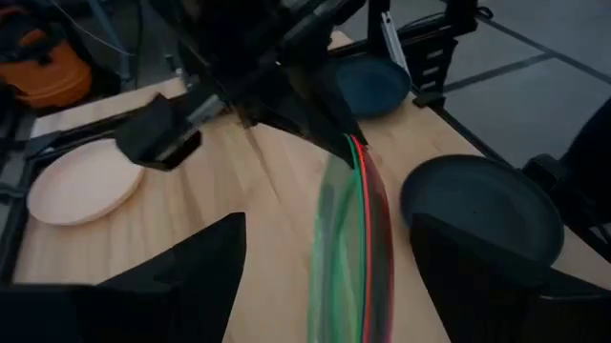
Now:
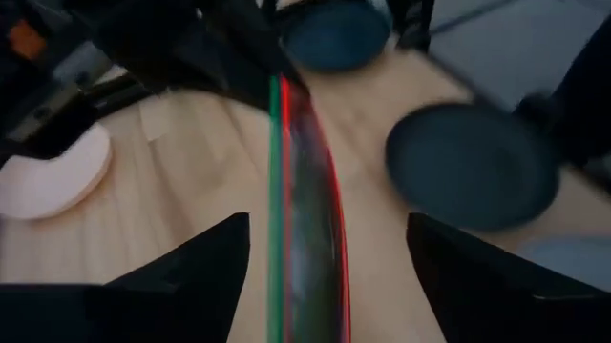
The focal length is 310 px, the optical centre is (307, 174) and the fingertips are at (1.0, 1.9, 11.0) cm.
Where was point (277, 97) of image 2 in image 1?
[354, 152]
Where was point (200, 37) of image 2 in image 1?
[292, 98]
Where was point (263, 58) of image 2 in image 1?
[335, 115]
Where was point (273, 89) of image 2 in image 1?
[351, 145]
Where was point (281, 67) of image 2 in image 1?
[349, 125]
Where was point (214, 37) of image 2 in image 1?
[300, 95]
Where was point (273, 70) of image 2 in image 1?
[342, 126]
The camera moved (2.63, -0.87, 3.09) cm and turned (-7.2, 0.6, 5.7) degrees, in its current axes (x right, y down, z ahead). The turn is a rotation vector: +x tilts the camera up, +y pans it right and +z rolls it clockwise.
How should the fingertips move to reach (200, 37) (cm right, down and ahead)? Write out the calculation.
Match in image 1: (292, 98)
Lens distortion: small
Without the rotation = (292, 98) rotated by (7.2, -0.6, -5.7) degrees = (278, 57)
Disparity in x = 278 - 200 = 78 px
Pixels from centre = 278 - 307 = -29 px
Depth = (focal length * move right - pixels from centre * move ahead) / disparity = (310 * 2.63 - (-29) * 3.09) / 78 = (815.3 - (-89.61)) / 78 = 904.91 / 78 = 11.6 cm
Right of the camera = (x - centre x) * depth / focal length = (200 - 307) * 11.6 / 310 = -4.0 cm
Down from the camera = (y - centre y) * depth / focal length = (37 - 174) * 11.6 / 310 = -5.1 cm
Offset = (right, down, depth) - fingertips = (-4.0, -5.1, 11.6) - (1.0, 1.9, 11.0) = (-5.0, -7.0, 0.6) cm
Between the fingers? no
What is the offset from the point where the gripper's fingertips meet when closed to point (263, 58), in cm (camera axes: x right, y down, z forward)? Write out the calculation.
Match in image 1: (335, 115)
Lens distortion: small
Without the rotation = (335, 115) rotated by (7.2, -0.6, -5.7) degrees = (324, 71)
Disparity in x = 324 - 263 = 61 px
Pixels from centre = 324 - 307 = 17 px
Depth = (focal length * move right - pixels from centre * move ahead) / disparity = (310 * 2.63 - 17 * 3.09) / 61 = (815.3 - 52.53) / 61 = 762.77 / 61 = 12.5 cm
Right of the camera = (x - centre x) * depth / focal length = (263 - 307) * 12.5 / 310 = -1.8 cm
Down from the camera = (y - centre y) * depth / focal length = (58 - 174) * 12.5 / 310 = -4.7 cm
Offset = (right, down, depth) - fingertips = (-1.8, -4.7, 12.5) - (1.0, 1.9, 11.0) = (-2.8, -6.6, 1.5) cm
Between the fingers? no
